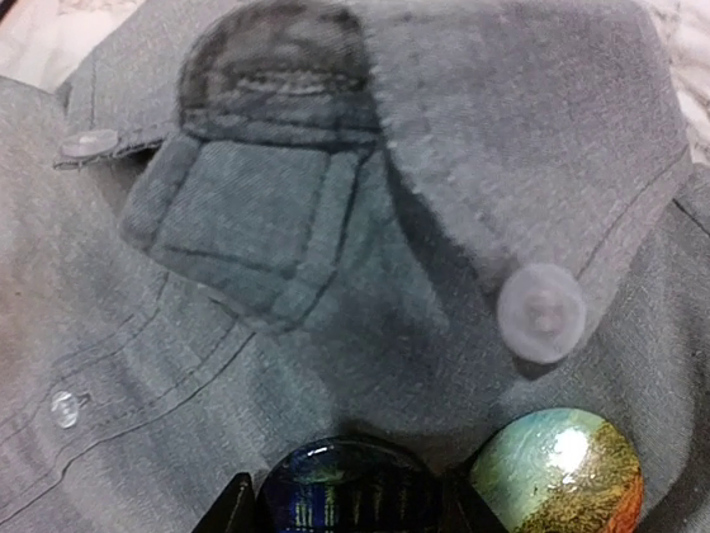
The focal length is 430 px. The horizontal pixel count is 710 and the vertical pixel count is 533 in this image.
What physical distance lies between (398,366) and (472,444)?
0.026 meters

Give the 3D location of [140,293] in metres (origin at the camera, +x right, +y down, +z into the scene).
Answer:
(-0.063, 0.008, 0.116)

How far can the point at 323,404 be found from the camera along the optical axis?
10.1 centimetres

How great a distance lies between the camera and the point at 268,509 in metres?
0.086

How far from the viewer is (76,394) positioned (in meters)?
0.111

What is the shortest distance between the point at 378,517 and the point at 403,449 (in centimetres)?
1.6

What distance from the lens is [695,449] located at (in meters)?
0.084

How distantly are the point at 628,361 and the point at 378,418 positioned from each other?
0.212 ft

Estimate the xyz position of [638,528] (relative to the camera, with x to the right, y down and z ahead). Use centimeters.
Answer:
(7.4, 6.7, 8.1)

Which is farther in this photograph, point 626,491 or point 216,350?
point 216,350

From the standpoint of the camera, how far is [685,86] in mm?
106

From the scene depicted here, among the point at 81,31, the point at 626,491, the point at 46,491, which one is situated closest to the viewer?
the point at 626,491

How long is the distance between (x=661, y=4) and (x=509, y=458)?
0.165 m

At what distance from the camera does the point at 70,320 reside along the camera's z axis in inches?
4.58

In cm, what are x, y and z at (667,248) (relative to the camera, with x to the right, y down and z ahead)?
(8.3, -0.5, 9.4)

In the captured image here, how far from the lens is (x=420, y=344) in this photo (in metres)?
0.094

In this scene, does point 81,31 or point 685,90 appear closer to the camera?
point 685,90

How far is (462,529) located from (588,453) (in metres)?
0.034

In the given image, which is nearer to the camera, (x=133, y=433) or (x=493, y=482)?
(x=493, y=482)

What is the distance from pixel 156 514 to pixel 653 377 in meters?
0.138

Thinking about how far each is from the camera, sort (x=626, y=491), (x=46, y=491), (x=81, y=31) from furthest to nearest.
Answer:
(x=81, y=31) → (x=46, y=491) → (x=626, y=491)

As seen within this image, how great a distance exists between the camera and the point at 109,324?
11.5cm

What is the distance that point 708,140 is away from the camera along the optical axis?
0.332 feet
